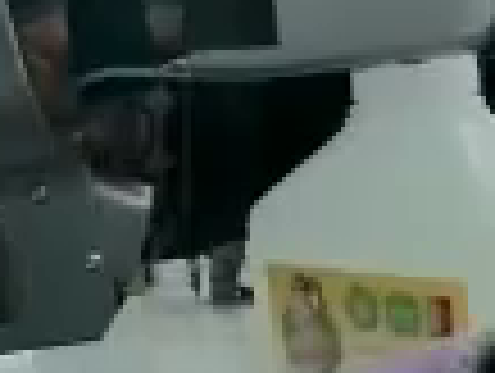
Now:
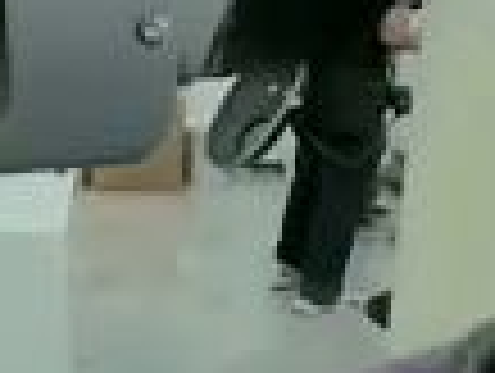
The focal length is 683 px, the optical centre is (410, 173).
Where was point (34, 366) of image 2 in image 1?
out of view
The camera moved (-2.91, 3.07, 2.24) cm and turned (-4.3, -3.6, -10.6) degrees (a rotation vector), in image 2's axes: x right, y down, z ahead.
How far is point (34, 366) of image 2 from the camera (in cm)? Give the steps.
In image 1: out of view, so can't triangulate
Depth by eye: about 136.5 cm
